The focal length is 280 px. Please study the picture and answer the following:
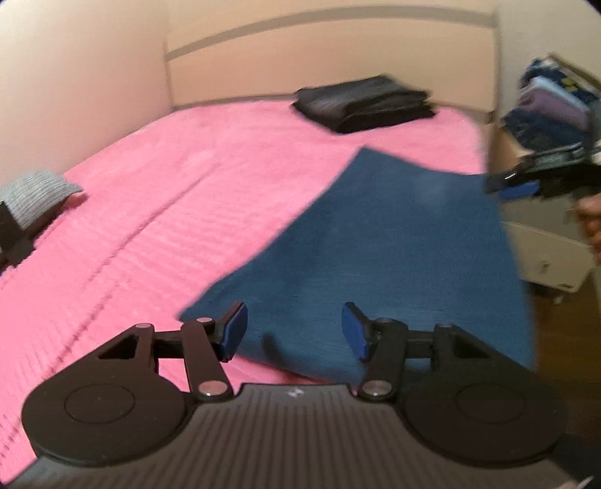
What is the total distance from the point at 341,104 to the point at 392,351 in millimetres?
624

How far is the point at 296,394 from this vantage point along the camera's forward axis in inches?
2.41

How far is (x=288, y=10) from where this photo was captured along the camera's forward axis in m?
0.754

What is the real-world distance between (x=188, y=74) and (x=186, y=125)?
524 mm

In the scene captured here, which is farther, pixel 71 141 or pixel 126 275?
pixel 71 141

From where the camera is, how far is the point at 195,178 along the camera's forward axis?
49.5 cm

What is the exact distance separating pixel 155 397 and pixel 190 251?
30.3 centimetres

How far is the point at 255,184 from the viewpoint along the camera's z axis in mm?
445

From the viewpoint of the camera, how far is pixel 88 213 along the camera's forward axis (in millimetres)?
479

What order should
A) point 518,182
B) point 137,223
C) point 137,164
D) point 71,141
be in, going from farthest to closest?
point 71,141
point 137,164
point 137,223
point 518,182

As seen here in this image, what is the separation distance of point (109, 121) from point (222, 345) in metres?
1.384

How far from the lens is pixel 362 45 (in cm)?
73.8

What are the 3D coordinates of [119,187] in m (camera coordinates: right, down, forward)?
(-0.422, -0.142, 0.543)

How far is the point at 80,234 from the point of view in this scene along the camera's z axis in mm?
420

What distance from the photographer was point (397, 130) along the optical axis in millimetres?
569

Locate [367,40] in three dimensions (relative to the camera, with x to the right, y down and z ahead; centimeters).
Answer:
(21.9, -68.7, 71.9)

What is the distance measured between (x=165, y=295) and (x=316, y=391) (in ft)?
0.895

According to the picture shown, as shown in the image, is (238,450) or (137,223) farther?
(137,223)

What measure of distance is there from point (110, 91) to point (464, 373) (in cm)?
147.3

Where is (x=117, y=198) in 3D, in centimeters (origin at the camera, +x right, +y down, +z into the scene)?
(-39.4, -10.8, 50.1)

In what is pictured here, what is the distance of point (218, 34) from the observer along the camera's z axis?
0.920 m

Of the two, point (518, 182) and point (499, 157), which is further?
point (499, 157)

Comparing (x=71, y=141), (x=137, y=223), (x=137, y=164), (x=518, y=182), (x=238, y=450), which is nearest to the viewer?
(x=238, y=450)
